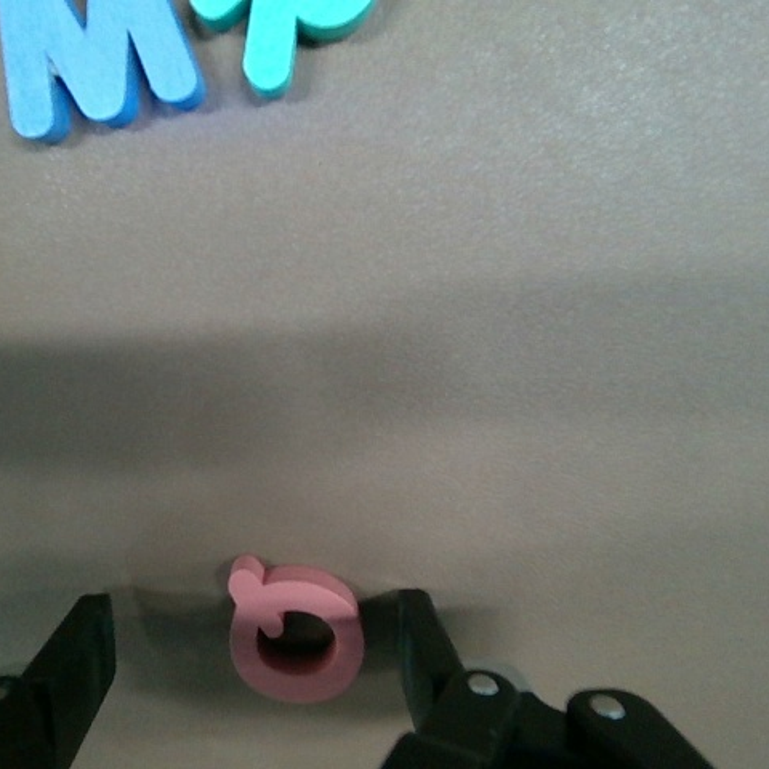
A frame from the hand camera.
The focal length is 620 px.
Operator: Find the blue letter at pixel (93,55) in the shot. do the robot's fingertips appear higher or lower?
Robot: lower
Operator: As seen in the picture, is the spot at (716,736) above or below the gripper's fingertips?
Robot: below
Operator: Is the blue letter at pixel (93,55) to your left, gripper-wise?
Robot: yep
